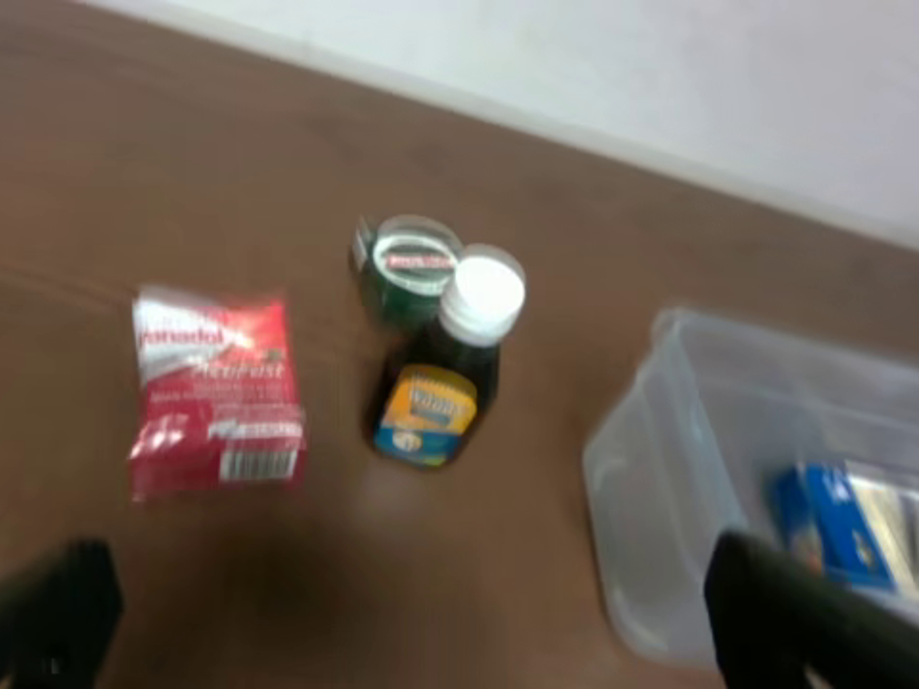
> If the gripper's lateral error is its position minus the red Panadol pack's, with rightward positive in the camera view, is that error negative or positive?
positive
> Left or right: which direction should I push the container seen at x=751, y=395 to close its gap with the photo's centre line?
left
